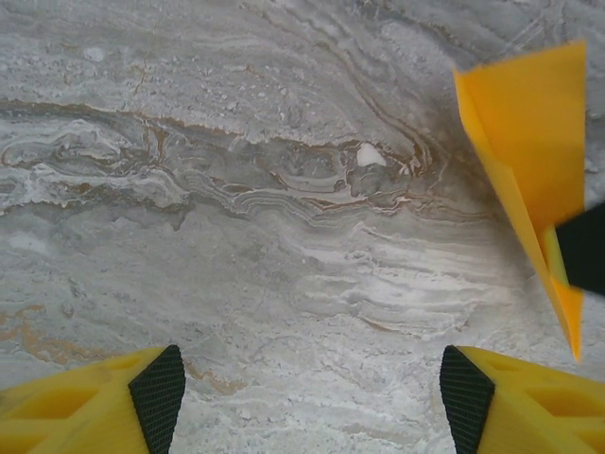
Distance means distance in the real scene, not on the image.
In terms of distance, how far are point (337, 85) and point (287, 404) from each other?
209 millimetres

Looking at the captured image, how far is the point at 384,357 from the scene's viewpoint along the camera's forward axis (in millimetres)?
216

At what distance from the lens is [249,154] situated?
0.745 ft

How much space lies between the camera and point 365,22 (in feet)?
0.957

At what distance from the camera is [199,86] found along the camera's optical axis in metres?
0.231

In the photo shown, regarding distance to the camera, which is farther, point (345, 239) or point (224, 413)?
point (345, 239)

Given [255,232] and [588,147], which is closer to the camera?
[255,232]

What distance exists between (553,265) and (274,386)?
0.563 feet

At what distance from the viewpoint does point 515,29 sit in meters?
0.351

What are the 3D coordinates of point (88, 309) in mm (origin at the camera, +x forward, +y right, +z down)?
(177, -105, 40)

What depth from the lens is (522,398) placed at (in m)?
0.063

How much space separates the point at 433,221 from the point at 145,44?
0.219 m

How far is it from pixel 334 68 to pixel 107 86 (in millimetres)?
150

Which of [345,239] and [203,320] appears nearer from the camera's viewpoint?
[203,320]

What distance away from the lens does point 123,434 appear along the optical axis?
0.065m

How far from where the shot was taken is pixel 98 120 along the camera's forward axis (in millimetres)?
205

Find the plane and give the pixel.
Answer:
(534, 123)

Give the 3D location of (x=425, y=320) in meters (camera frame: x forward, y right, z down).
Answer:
(0.231, 0.074, 0.058)
